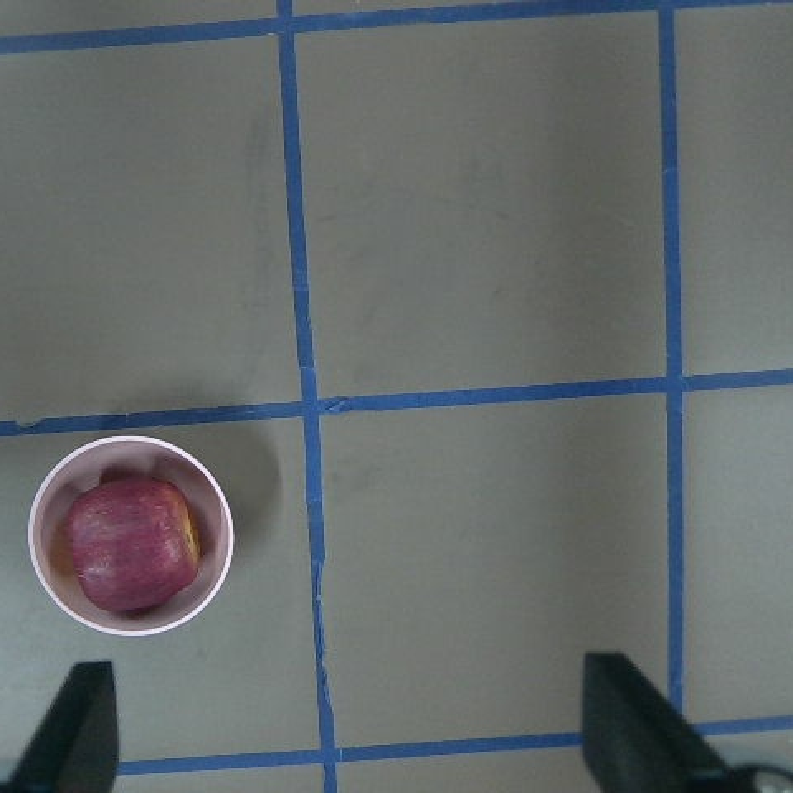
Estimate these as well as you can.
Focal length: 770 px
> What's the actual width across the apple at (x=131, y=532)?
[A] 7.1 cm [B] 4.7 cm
[A] 7.1 cm
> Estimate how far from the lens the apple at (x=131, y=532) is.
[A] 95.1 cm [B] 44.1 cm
[B] 44.1 cm
